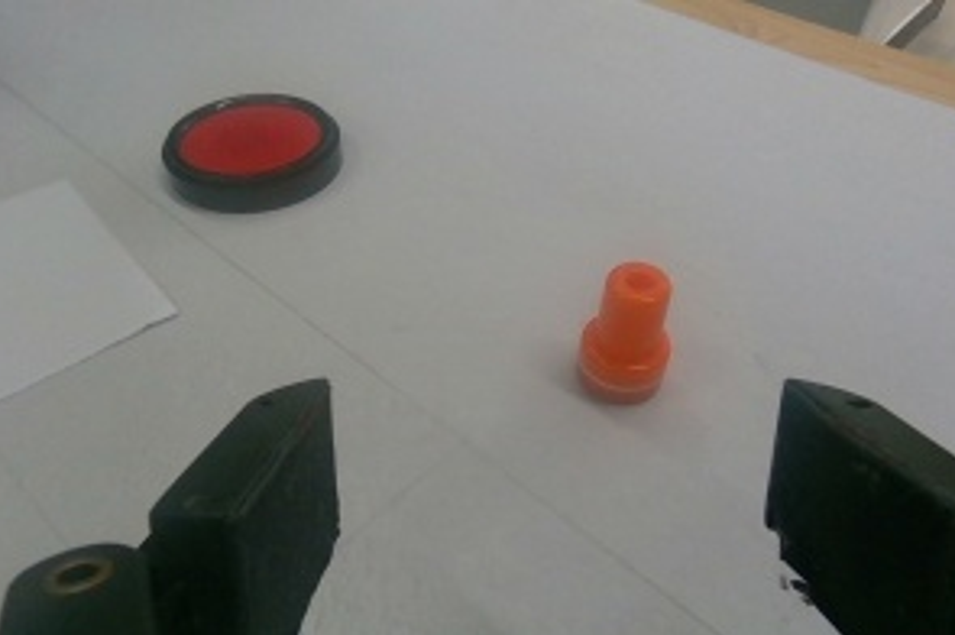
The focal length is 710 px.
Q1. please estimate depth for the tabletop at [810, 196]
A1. 28.1 centimeters.

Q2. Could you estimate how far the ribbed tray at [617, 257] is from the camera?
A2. I'd need a view that shows the ribbed tray, and this one doesn't.

